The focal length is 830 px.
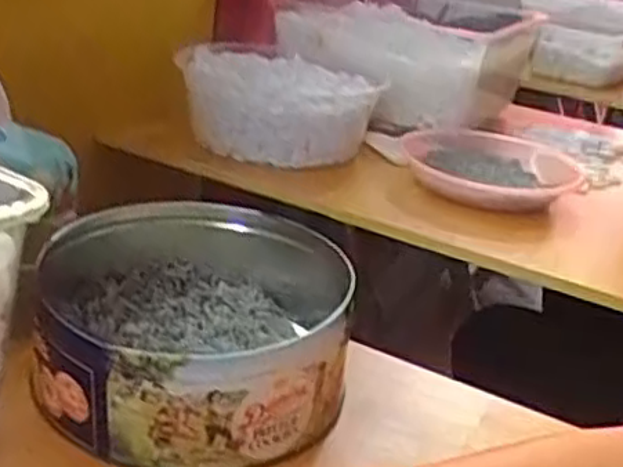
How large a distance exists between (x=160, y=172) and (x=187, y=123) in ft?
0.198

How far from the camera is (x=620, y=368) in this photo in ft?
3.141

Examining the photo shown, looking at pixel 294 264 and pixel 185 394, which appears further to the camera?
pixel 294 264

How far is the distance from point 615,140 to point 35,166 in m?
0.762

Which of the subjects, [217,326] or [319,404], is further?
[217,326]

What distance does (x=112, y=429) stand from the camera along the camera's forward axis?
0.416 meters

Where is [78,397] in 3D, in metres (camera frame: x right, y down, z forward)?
(-0.120, 0.084, 0.420)

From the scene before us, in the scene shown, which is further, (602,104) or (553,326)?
(602,104)

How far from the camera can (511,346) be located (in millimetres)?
945

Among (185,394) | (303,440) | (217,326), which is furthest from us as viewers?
(217,326)

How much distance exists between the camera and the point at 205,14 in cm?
104.8

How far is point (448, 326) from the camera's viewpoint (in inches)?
46.19

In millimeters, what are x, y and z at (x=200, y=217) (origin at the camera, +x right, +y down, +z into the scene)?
(-77, -11, 575)

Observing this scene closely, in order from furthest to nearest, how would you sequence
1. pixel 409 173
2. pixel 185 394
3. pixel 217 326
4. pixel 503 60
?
pixel 503 60, pixel 409 173, pixel 217 326, pixel 185 394

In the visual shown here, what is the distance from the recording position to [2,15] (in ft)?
2.987

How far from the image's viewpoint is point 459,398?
0.522 m

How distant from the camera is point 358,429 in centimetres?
48.4

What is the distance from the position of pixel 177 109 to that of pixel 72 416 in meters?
0.523

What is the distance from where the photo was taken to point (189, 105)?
89.1 cm

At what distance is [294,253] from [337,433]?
0.454ft

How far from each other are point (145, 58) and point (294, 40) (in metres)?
0.274

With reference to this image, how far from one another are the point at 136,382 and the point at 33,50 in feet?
2.061

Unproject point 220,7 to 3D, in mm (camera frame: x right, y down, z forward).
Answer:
(-122, -303, 1105)
